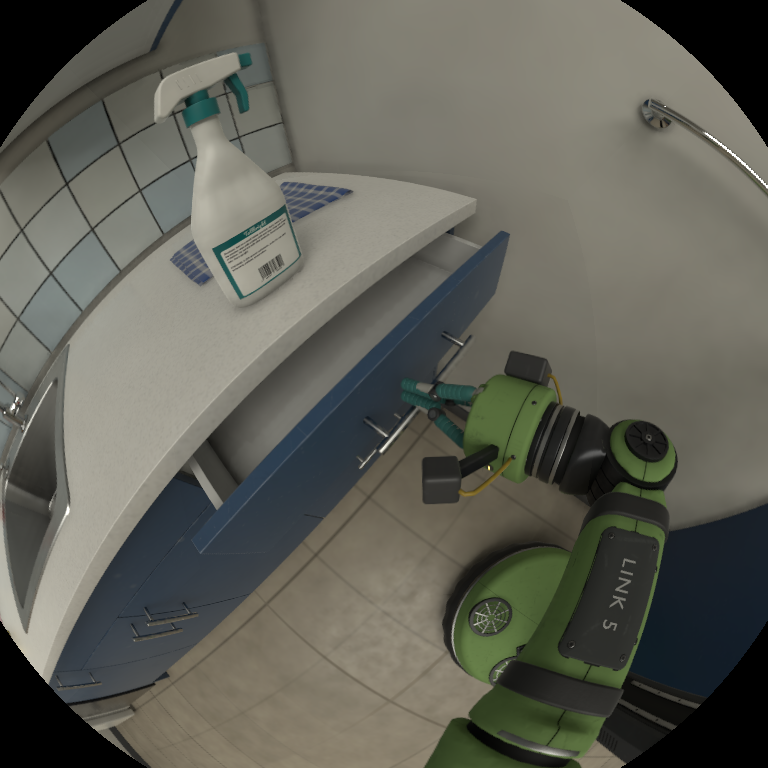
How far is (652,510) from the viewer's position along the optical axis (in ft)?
0.286

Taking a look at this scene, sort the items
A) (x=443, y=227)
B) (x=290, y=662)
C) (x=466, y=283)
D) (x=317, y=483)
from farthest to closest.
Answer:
(x=290, y=662) > (x=443, y=227) > (x=466, y=283) > (x=317, y=483)

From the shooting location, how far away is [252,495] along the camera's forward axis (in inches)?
7.95

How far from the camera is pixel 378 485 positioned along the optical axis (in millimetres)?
1031

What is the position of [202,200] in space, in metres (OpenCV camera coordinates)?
(-0.161, -0.163, 0.164)

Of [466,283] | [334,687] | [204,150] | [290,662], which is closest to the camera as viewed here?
[204,150]

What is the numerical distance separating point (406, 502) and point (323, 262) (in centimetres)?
93.0

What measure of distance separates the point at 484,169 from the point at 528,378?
1.415 ft

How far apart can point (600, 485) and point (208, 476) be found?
36.6cm

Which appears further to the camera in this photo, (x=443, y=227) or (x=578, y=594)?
(x=443, y=227)

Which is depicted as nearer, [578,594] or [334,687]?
[578,594]

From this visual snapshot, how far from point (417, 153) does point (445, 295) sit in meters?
0.391

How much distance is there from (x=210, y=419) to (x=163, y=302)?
0.262 m

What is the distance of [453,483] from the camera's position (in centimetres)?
15.0

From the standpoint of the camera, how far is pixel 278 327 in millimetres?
251

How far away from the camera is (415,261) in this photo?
1.696 feet

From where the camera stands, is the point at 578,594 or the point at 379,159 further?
the point at 379,159

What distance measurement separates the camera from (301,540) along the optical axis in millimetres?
780

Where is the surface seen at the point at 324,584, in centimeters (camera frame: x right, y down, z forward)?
(-22.9, 77.3, 83.2)

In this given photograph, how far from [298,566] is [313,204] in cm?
116.5

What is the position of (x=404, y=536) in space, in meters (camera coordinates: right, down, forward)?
(0.078, 0.579, 0.919)

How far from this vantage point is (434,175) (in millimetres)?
442

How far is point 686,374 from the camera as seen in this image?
30.6 centimetres
